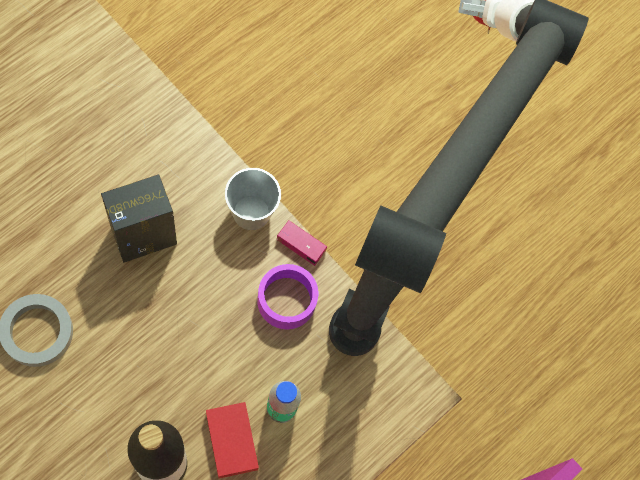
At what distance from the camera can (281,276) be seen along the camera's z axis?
1816 mm

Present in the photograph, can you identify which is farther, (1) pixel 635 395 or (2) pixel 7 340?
(1) pixel 635 395

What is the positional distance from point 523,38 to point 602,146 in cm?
163.8

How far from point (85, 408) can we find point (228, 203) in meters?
0.383

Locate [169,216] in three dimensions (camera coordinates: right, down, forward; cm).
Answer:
(-22.4, -3.5, 169.0)

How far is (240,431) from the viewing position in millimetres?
1716

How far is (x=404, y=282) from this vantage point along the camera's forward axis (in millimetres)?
1051

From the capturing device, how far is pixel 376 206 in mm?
2787

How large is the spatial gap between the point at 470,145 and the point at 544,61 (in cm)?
20.1

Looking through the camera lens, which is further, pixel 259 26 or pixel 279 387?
pixel 259 26

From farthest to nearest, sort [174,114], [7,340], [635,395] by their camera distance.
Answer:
[635,395]
[174,114]
[7,340]

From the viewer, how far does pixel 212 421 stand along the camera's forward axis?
5.633 feet

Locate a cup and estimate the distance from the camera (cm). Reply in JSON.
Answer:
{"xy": [252, 197], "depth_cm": 186.1}

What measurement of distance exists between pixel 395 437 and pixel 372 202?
43.28 inches

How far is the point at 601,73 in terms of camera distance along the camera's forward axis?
2.950 meters

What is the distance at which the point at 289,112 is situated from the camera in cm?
284.4

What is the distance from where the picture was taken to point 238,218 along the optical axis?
178.0cm

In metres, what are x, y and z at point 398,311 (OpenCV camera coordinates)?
(0.187, 0.170, 2.710)
